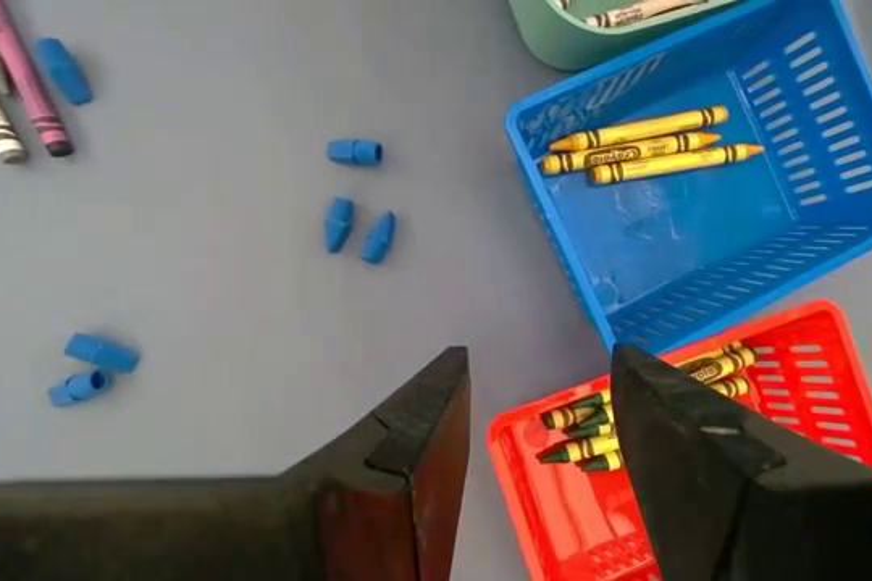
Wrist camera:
Input: Suppose a fan blew on the purple crayon at pixel (12, 54) from the side that faces the centre of the picture. Which way would it get pushed, right or left?
Output: Left
Input: After a vertical flip of this frame, where would the green tray at pixel (572, 45) appear: left or right?
Output: Right
Input: Poking the green tray at pixel (572, 45) so it moves toward the image's vertical centre line: left or right side?
Output: Right
